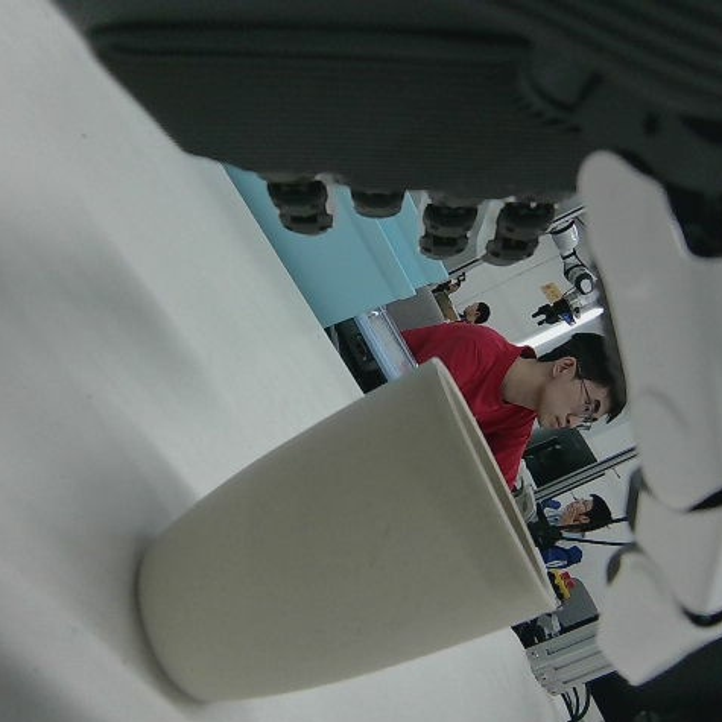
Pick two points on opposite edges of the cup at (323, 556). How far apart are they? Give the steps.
Real size: about 6.6 cm
Edges: (272, 450), (378, 669)
Size in pixels = sqrt((378 - 272)^2 + (669 - 450)^2) = 243 px
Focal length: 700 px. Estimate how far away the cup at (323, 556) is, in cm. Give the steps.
Depth = focal length * real size / size in pixels = 700 * 6.6 / 243 = 19.0 cm
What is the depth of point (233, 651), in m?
0.19
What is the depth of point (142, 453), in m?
0.24
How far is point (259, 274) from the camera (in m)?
0.50
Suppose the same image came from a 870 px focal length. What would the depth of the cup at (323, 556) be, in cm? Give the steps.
Depth = focal length * real size / size in pixels = 870 * 6.6 / 243 = 23.6 cm
